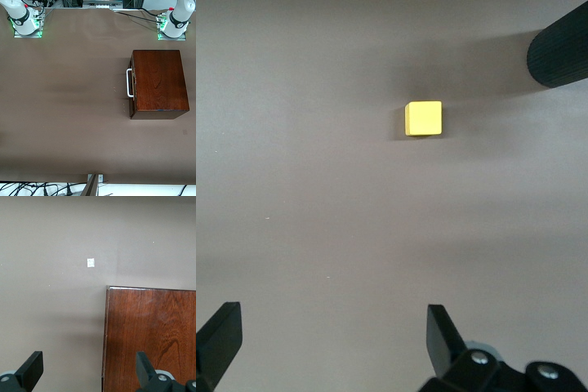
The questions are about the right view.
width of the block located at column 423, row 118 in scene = 5.7 centimeters
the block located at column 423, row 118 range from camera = 48.3 centimeters
